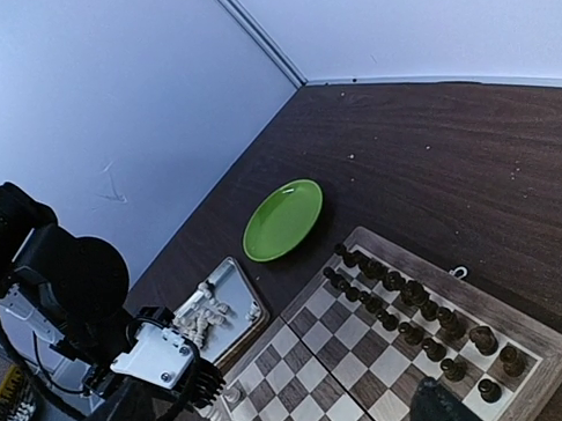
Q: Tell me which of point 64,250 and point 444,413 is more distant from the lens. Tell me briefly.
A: The more distant is point 64,250.
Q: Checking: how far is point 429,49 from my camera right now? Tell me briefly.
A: Around 56.6 cm.
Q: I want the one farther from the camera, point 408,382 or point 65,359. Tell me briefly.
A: Farther: point 65,359
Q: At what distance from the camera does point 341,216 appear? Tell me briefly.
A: About 53.7 cm.
